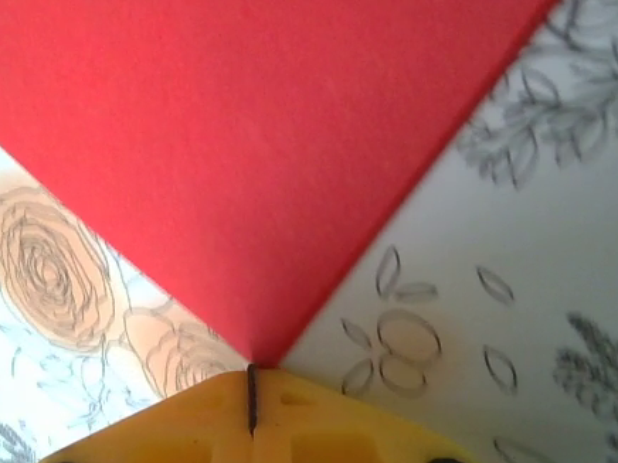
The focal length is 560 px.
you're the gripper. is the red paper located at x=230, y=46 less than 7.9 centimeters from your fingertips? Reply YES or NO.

YES

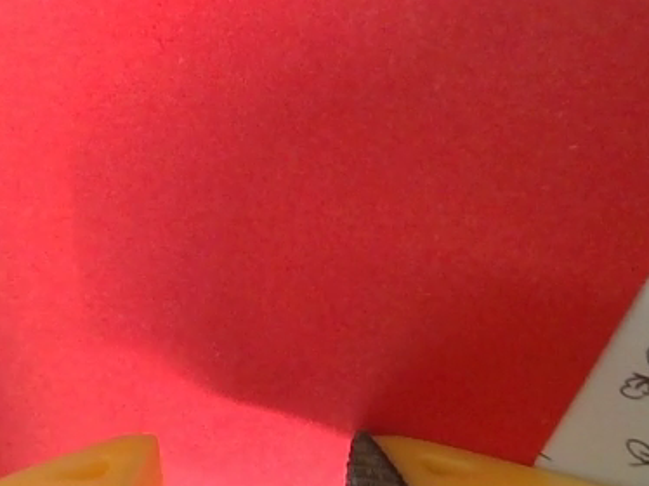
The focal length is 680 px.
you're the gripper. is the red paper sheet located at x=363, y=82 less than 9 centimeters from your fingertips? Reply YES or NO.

YES

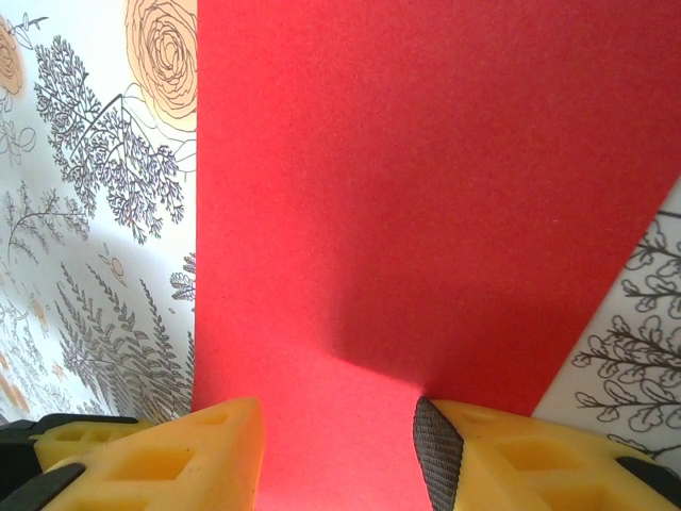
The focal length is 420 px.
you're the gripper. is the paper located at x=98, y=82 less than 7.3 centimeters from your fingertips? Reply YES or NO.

NO

